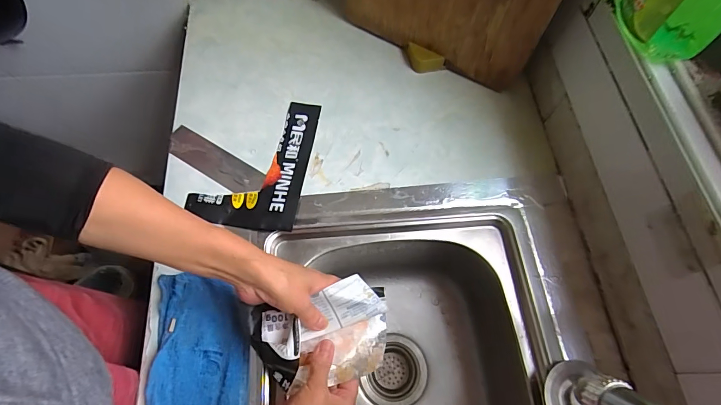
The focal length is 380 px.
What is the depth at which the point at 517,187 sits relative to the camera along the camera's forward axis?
22.37 inches

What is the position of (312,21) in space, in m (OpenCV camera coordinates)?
(-0.087, -0.327, 0.692)

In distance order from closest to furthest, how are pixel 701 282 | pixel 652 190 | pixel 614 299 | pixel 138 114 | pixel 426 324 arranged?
pixel 701 282 < pixel 652 190 < pixel 614 299 < pixel 426 324 < pixel 138 114

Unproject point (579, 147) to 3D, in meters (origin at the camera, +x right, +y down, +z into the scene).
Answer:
(0.305, -0.076, 0.533)

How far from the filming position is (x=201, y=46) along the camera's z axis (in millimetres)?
653

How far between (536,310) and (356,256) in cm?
25.5

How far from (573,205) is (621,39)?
220 millimetres

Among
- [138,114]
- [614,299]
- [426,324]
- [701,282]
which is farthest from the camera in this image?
[138,114]

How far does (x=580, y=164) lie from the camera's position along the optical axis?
52.9 centimetres

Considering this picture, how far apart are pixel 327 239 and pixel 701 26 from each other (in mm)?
490

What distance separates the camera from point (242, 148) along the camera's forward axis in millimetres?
577

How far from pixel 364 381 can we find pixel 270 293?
321 mm

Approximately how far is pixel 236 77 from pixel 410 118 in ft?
0.967

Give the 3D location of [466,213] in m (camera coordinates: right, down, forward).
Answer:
(0.153, 0.015, 0.550)

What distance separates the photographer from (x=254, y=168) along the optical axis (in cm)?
56.0

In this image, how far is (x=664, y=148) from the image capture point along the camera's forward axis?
40.3 centimetres

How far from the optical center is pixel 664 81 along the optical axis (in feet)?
1.434

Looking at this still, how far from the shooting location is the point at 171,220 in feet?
1.121

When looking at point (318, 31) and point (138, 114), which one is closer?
point (318, 31)

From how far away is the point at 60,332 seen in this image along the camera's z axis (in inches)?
13.46

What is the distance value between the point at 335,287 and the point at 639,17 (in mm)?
465

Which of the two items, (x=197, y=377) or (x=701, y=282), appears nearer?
(x=701, y=282)
